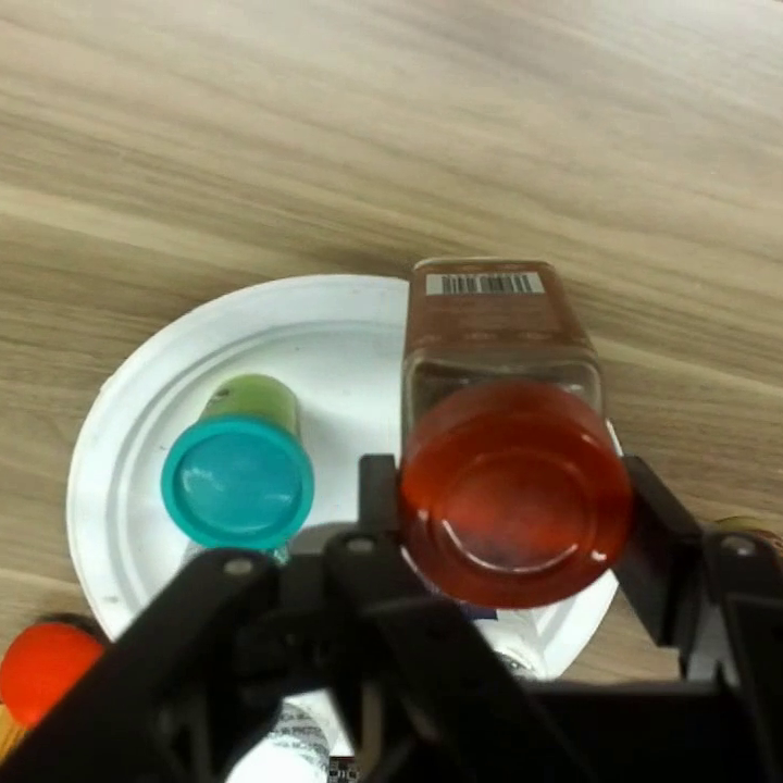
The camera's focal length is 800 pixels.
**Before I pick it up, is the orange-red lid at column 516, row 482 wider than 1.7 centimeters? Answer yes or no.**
Yes.

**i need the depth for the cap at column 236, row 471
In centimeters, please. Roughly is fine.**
27 centimeters or so.

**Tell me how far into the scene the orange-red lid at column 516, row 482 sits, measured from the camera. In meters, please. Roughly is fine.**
I'd say 0.15 meters.

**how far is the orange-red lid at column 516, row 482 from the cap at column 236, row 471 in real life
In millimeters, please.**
roughly 139 millimeters

